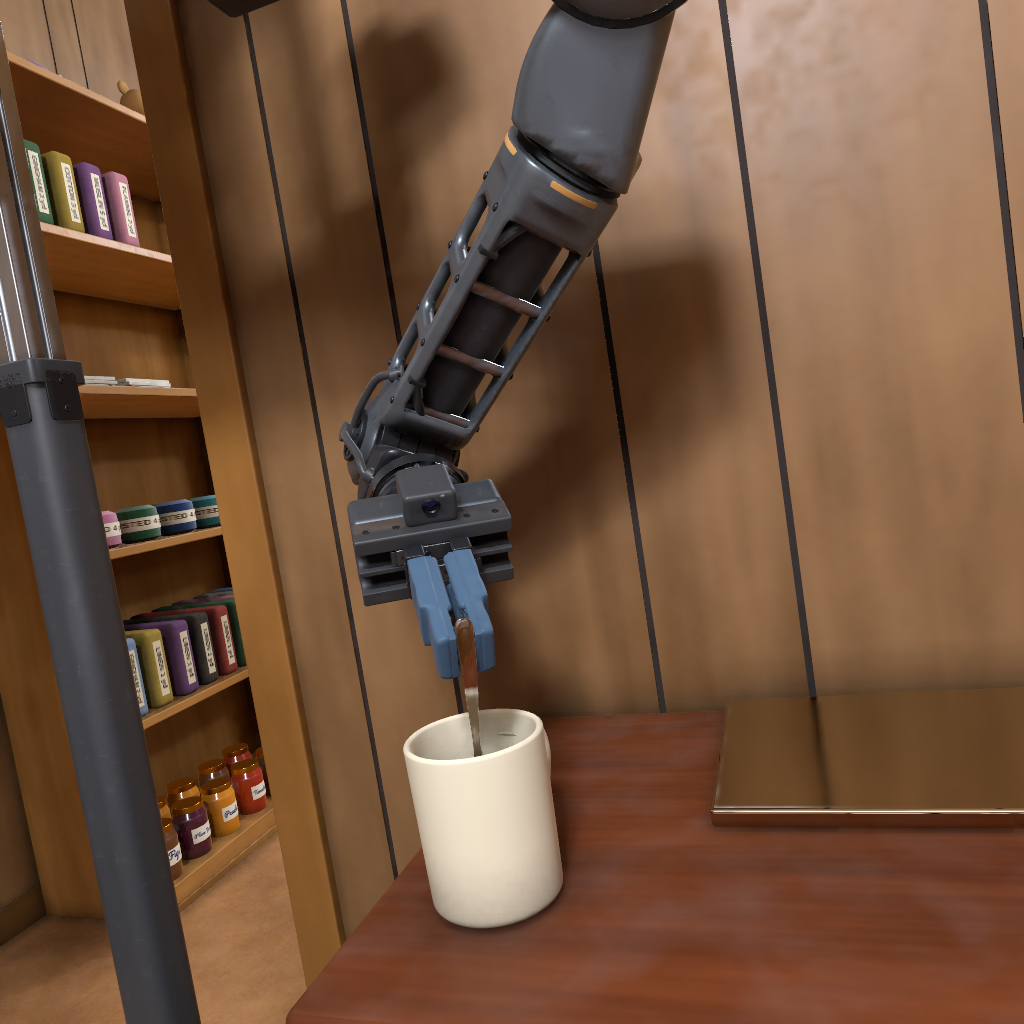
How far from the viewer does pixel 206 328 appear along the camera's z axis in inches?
31.98

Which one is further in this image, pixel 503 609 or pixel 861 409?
pixel 503 609

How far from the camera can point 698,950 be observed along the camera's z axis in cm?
38.1

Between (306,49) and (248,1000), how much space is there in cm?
142.6

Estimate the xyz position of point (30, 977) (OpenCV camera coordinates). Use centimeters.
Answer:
(-92.4, 89.3, 152.0)

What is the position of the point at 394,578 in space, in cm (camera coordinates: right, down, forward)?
(-7.3, 4.1, 49.3)

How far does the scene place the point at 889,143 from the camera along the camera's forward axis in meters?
0.61

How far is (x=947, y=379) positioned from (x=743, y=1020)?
49.3 centimetres

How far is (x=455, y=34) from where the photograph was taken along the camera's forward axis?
708 millimetres

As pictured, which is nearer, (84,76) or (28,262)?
(28,262)

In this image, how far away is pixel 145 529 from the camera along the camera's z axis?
1748 millimetres

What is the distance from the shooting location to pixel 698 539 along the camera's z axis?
2.281ft

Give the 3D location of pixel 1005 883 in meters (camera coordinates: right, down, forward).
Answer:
(0.246, 0.185, 0.395)

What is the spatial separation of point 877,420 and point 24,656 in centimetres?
172.5

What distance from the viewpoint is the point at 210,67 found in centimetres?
78.8

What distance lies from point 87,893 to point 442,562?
169.2 centimetres

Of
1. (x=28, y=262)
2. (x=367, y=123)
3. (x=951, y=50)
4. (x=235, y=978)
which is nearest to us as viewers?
(x=951, y=50)

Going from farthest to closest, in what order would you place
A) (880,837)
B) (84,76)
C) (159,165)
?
1. (84,76)
2. (159,165)
3. (880,837)

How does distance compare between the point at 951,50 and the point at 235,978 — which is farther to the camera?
the point at 235,978

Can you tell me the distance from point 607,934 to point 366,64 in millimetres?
738

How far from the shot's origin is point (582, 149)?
1.406 feet

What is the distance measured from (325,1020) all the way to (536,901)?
118 mm

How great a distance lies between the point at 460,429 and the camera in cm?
56.0
